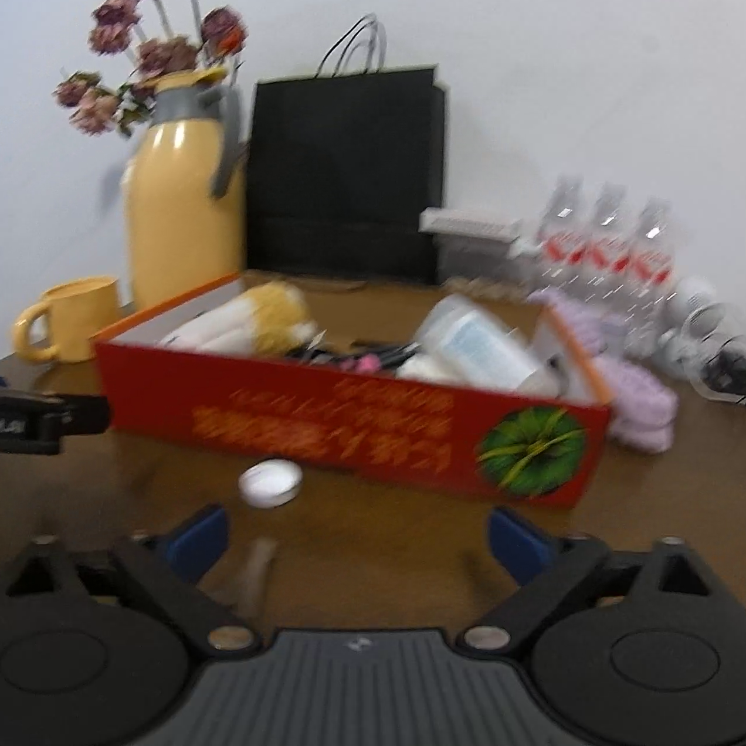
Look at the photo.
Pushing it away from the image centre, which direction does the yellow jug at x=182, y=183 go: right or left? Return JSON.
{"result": "left"}
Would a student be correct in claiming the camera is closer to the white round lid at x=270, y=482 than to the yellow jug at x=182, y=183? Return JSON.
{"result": "yes"}
